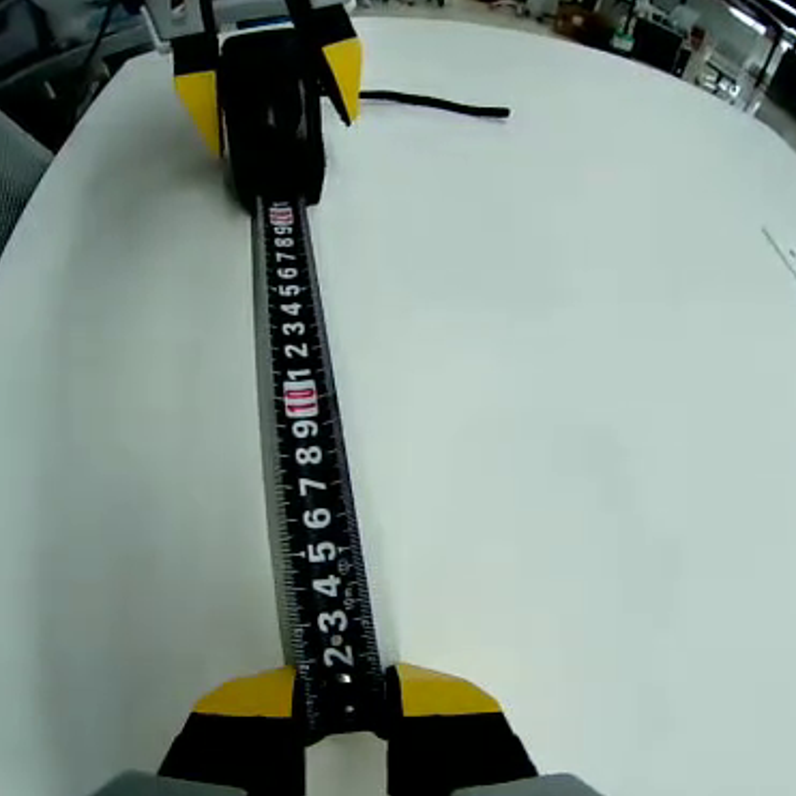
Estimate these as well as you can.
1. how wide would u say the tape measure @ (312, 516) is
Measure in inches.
1.0
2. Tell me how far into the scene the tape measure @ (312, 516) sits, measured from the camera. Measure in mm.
130
